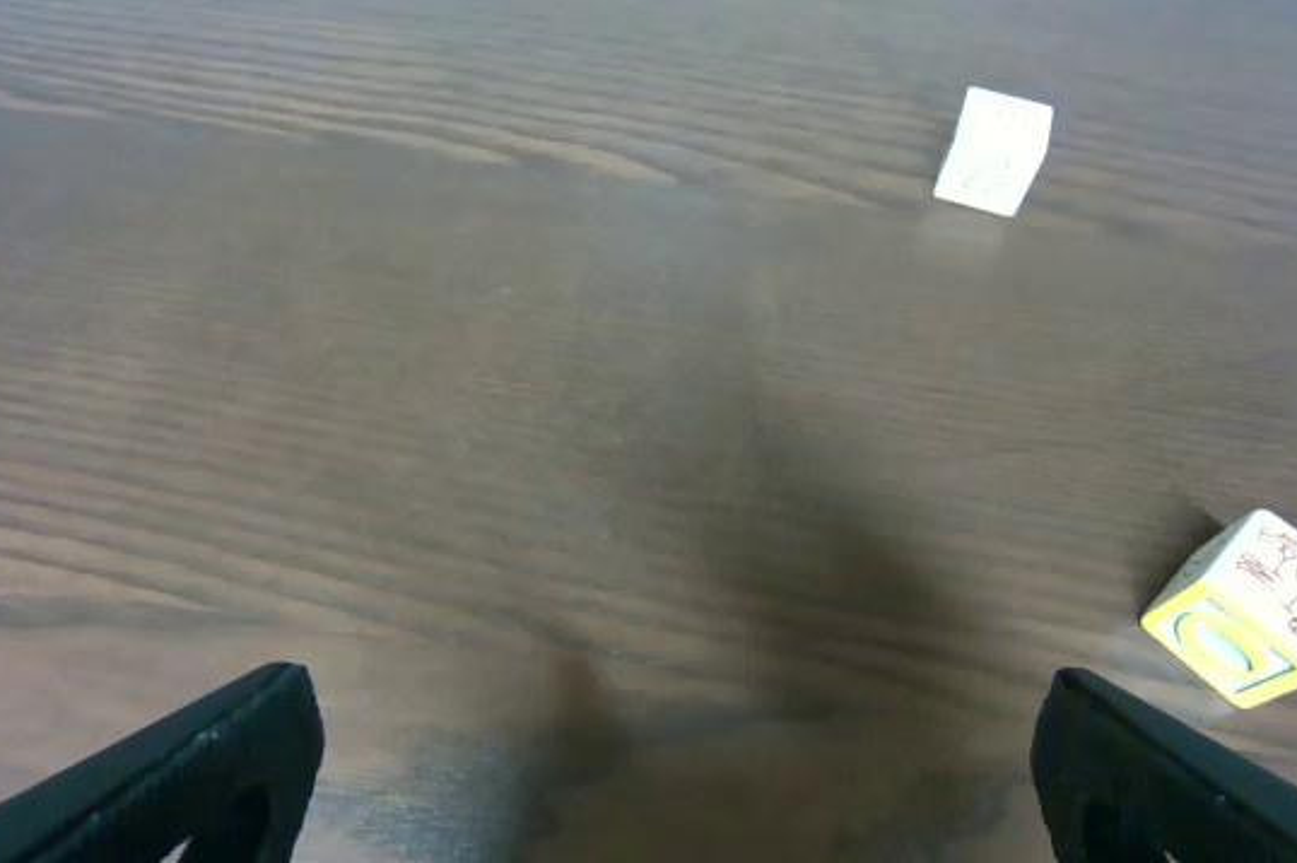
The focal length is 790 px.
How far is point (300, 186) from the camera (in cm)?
28.0
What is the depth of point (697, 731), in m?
0.185
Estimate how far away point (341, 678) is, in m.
0.189
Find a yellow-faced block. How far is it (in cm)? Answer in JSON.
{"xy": [1259, 608], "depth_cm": 17.5}
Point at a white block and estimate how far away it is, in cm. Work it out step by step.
Location: (992, 153)
Edge pixels: (952, 138), (1037, 166)
Span in the image = √((1037 - 952)² + (166 - 138)²) = 89 px
Physical span ≈ 3.0 cm
Depth = focal length × physical span / span in the image = 790 × 3.0 / 89 = 26.6 cm
